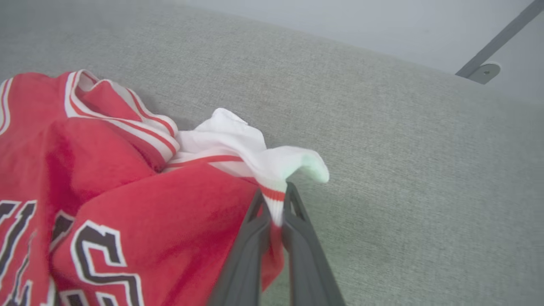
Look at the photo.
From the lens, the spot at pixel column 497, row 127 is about 22.9 cm away.
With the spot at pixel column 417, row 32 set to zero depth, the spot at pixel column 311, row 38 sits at -10.2 cm.
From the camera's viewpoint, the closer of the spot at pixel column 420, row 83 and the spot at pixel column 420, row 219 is the spot at pixel column 420, row 219.
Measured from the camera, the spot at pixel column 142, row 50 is 23.3 cm away.
